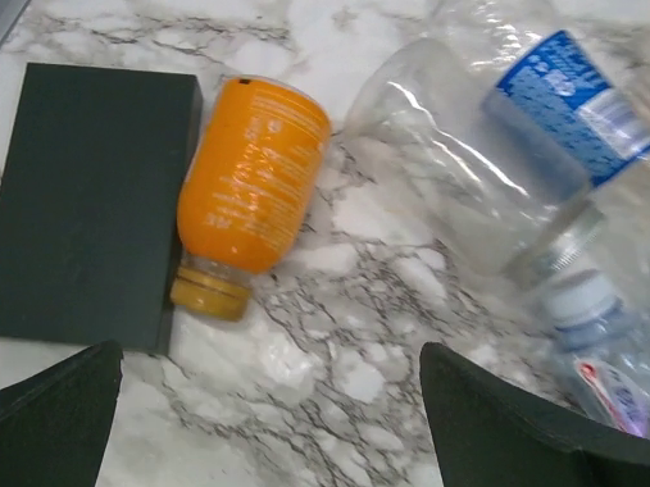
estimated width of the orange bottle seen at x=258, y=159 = 60 millimetres.
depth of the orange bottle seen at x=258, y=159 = 236 millimetres.
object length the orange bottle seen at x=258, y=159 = 116 millimetres.
